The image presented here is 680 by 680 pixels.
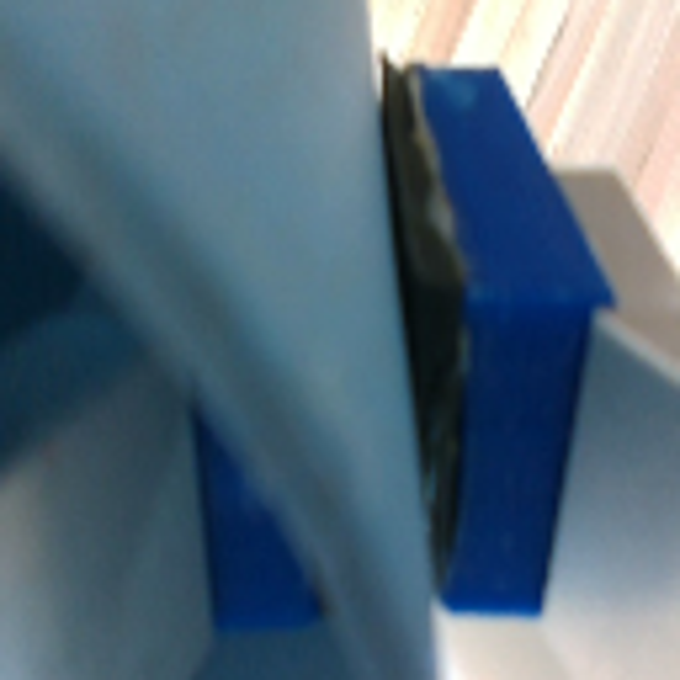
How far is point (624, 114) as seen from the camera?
53.0cm

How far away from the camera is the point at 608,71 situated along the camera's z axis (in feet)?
1.691

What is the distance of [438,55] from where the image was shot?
449 mm

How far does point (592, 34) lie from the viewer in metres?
0.502

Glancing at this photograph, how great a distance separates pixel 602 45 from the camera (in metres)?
0.508

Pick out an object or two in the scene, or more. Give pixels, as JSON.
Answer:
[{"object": "blue cup", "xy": [517, 321]}]

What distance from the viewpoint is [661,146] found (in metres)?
0.553
